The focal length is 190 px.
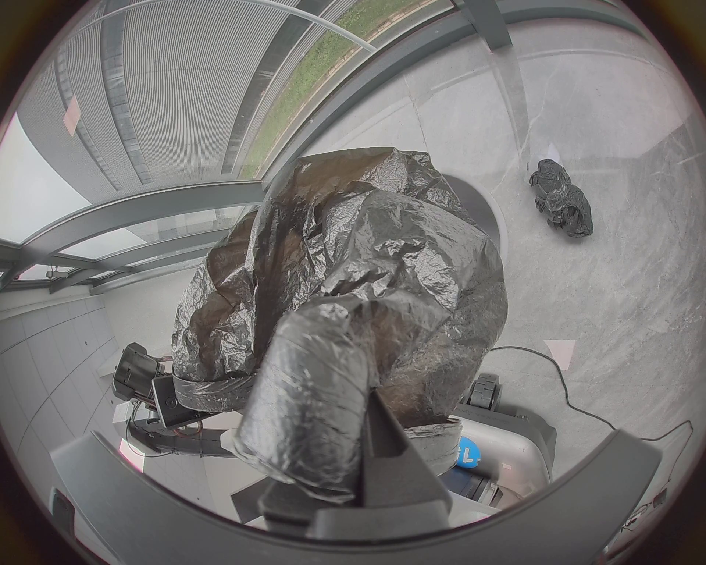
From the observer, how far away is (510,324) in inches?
15.45

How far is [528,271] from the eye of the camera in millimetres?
339

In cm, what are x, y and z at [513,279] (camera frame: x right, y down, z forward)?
(38.1, -0.9, 37.1)

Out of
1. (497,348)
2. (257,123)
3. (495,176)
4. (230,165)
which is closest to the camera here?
(495,176)

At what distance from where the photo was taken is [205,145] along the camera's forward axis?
59.5 centimetres

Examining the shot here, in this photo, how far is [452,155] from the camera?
0.39 meters

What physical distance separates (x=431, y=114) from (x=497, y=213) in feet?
1.36

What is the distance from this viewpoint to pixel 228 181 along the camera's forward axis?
102.8 cm

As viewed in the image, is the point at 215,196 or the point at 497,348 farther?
the point at 215,196

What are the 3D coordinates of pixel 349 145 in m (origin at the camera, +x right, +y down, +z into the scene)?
(-0.011, -0.510, 0.616)

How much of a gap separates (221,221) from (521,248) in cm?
254.7

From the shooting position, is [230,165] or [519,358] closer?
[519,358]

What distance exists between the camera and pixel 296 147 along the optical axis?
773mm

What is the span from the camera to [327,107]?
57.3cm

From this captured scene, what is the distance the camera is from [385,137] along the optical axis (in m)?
0.51

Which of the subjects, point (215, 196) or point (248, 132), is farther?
point (215, 196)

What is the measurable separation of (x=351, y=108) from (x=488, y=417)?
1.03 m

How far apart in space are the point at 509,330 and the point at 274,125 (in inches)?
44.41

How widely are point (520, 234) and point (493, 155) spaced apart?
0.626ft

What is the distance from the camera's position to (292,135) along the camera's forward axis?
29.88 inches

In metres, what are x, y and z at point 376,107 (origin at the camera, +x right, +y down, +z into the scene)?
(0.078, -0.573, 0.484)

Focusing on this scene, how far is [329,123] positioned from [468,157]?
572 mm

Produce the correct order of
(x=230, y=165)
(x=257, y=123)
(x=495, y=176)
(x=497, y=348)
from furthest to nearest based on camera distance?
(x=230, y=165) > (x=257, y=123) > (x=497, y=348) > (x=495, y=176)
